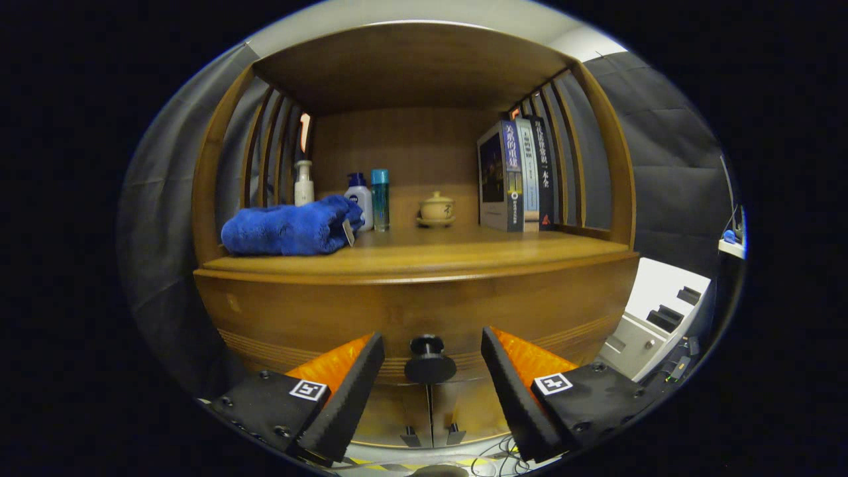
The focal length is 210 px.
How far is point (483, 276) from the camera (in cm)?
16.5
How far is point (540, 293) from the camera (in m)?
0.17
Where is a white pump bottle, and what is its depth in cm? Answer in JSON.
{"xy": [303, 183], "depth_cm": 41.4}
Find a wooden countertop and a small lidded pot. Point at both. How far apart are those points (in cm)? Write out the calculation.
Wooden countertop: pixel (464, 254), depth ~ 20.4 cm
Small lidded pot: pixel (437, 209), depth ~ 44.8 cm
Difference across the image ~ 9.2 cm
Depth difference = 44.8 - 20.4 = 24.4 cm
Distance = sqrt(difference across the image**2 + depth difference**2) = sqrt(9.2**2 + 24.4**2) = 26.1 cm
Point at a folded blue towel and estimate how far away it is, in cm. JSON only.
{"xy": [292, 228], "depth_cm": 19.6}
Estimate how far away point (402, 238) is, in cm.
31.9
